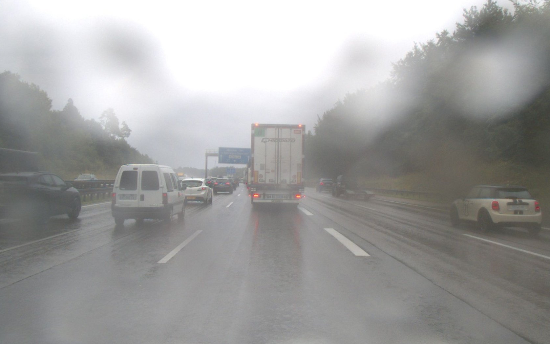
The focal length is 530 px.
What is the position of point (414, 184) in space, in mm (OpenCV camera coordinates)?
(14682, 1248, 55570)

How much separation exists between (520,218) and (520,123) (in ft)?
77.2

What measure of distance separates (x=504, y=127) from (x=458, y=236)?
2575 cm

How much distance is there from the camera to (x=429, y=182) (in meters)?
51.8

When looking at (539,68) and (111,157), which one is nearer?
(111,157)

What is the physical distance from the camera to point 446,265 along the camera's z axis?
949 centimetres

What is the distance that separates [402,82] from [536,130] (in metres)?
44.3

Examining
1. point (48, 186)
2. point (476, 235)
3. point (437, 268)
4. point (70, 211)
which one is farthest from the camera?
point (70, 211)

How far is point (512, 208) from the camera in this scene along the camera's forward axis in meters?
14.9

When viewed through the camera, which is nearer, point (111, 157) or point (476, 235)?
point (476, 235)

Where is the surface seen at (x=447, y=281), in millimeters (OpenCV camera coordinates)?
(2627, 1577, 8010)

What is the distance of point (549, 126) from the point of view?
35014 mm

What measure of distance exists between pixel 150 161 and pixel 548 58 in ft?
103

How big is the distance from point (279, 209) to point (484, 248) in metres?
14.0

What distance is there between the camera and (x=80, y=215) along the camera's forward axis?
630 inches

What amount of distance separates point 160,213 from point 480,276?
10.3 meters

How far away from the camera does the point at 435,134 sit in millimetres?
65387

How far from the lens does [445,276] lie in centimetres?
837

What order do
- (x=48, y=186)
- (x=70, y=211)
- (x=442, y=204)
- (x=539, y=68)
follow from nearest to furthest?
1. (x=48, y=186)
2. (x=70, y=211)
3. (x=539, y=68)
4. (x=442, y=204)

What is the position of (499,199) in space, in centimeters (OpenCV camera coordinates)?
(652, 76, 1533)

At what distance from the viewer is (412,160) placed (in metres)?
79.2

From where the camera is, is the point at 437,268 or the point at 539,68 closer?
the point at 437,268

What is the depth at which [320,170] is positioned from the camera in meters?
25.4
